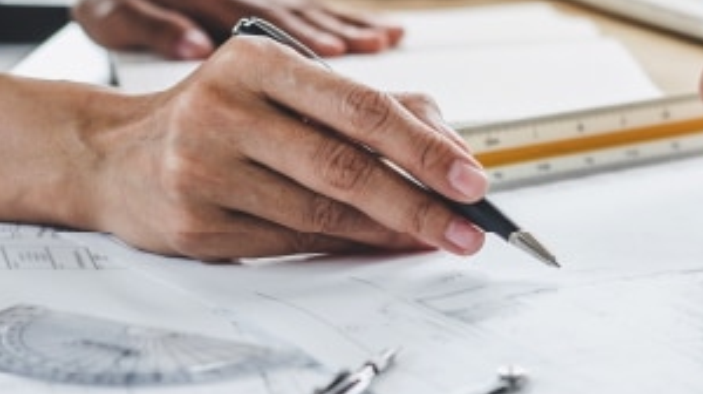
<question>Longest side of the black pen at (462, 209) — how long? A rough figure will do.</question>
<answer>13 centimeters</answer>
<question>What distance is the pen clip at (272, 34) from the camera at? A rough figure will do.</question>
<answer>77 centimeters</answer>
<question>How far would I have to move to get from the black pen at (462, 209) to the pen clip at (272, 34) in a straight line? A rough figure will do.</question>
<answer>9 centimeters</answer>
